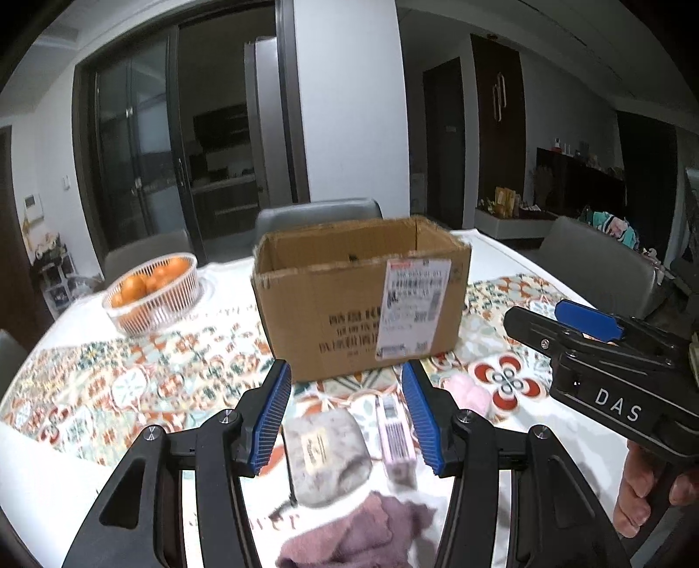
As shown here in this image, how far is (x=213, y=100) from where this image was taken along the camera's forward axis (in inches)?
94.20

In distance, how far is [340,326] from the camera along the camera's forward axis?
27.9 centimetres

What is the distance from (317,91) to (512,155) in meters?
2.155

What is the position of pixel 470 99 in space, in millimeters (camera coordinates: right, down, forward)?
(1226, -1957, 1916)

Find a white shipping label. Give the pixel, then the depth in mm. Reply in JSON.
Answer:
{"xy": [413, 309], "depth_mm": 288}

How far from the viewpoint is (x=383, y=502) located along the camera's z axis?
0.180 metres

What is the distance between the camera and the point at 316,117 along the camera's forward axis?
1175 mm

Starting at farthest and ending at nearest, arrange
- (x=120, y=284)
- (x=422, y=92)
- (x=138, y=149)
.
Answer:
1. (x=422, y=92)
2. (x=138, y=149)
3. (x=120, y=284)

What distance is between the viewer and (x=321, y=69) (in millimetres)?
1031

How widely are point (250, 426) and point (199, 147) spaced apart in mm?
3836

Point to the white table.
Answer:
[53, 490]

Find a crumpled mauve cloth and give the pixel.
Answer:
[363,533]

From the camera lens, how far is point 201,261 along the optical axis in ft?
5.110

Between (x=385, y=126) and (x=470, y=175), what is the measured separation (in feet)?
5.149

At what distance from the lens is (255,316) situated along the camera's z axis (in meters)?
0.454

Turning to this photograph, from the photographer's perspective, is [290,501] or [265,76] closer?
[290,501]

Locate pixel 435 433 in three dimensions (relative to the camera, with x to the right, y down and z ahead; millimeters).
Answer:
(27, 42, 72)

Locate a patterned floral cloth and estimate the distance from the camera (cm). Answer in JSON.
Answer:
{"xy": [131, 376], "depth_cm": 32.5}

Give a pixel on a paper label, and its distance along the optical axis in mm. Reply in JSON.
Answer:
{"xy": [322, 455], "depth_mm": 216}

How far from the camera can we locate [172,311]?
0.454m

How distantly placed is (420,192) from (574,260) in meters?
3.280

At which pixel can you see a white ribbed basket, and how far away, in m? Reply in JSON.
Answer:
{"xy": [153, 297], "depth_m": 0.397}

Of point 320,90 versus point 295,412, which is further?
point 320,90
